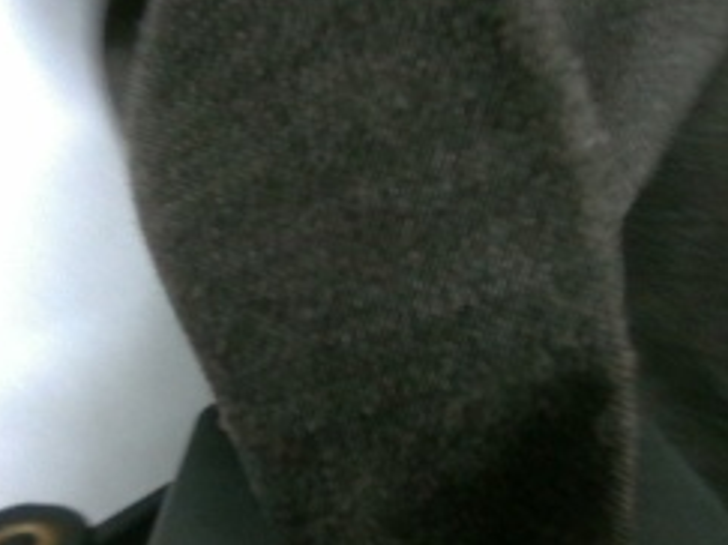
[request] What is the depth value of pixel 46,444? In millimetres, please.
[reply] 119 millimetres.
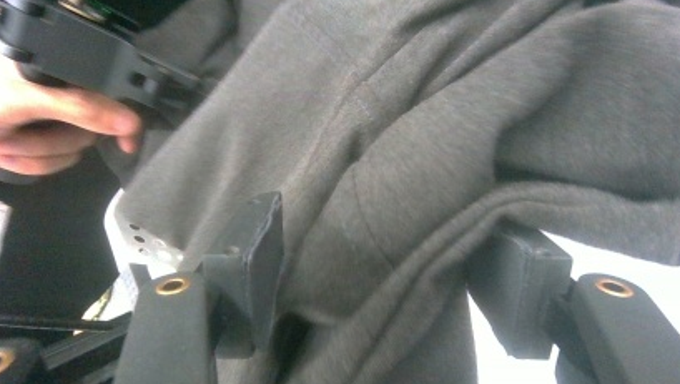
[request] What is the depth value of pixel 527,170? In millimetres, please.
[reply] 86 millimetres.
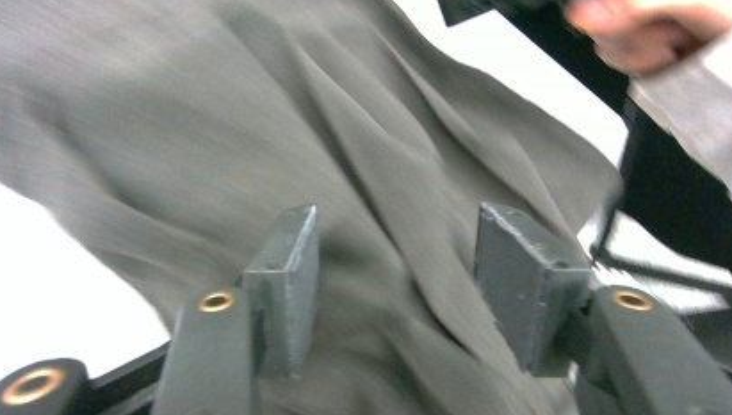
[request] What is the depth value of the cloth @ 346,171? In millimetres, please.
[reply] 245 millimetres.
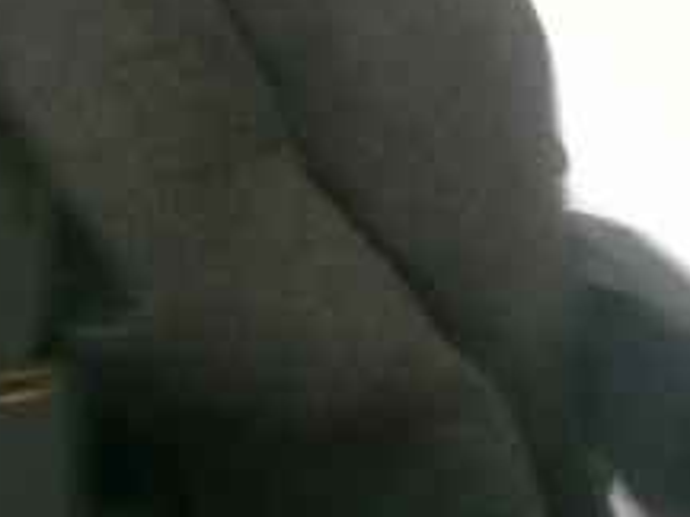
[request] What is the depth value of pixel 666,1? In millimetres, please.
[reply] 166 millimetres.
